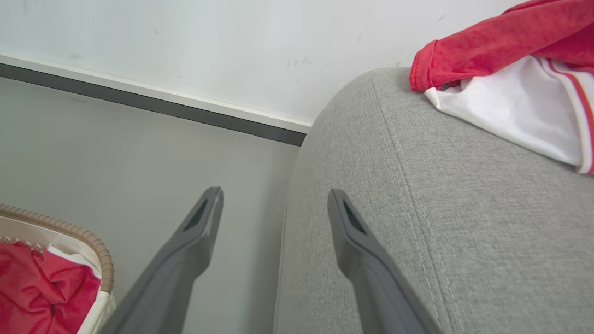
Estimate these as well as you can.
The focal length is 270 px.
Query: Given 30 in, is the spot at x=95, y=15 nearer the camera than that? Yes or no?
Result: yes
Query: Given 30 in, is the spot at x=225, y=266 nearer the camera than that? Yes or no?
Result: yes
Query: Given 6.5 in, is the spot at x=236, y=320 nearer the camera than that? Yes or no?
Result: no
